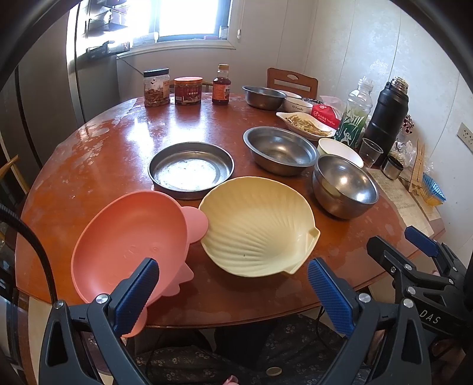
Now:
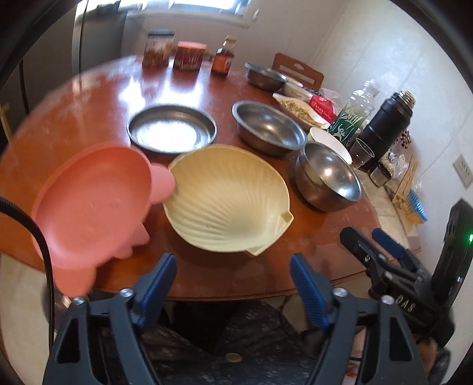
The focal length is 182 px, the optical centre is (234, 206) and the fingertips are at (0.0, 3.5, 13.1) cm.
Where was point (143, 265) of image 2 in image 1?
[189, 298]
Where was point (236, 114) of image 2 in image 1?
[247, 142]
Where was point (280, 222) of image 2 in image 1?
[309, 239]
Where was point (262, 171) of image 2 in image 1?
[284, 194]
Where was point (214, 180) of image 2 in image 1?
[241, 211]
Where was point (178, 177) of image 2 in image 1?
[208, 214]
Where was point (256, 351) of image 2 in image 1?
[298, 363]
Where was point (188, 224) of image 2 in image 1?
[227, 256]
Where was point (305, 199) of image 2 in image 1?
[327, 211]
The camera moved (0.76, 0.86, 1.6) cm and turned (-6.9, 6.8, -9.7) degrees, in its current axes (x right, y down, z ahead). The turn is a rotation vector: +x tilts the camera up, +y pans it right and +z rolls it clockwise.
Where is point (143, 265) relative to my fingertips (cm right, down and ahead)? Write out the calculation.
Same point in image 1: (189, 298)
Lens distortion: too large to triangulate
Depth ≈ 15.0 cm
Right of the camera ≈ -8.6 cm
Down from the camera ≈ 5.5 cm
From the fingertips = (right, down, depth) - fingertips = (-8.6, 5.5, 15.0) - (0.0, 3.5, 13.1) = (-8.6, 2.0, 1.9) cm
If I closed now, would that point be between the fingertips? no
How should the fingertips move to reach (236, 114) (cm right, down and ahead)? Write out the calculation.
Same point in image 1: (247, 142)
Lens distortion: small
With the camera's turn undone = (247, 142) rotated by (6.9, -6.8, 9.7) degrees = (239, 118)
Parallax in y = 118 - 114 = 4 px, too small to triangulate
Depth ≈ 26.8 cm
Right of the camera ≈ 0.2 cm
Down from the camera ≈ -15.0 cm
From the fingertips = (right, down, depth) - fingertips = (0.2, -15.0, 26.8) - (0.0, 3.5, 13.1) = (0.2, -18.5, 13.7) cm
If I closed now, would that point be between the fingertips? no
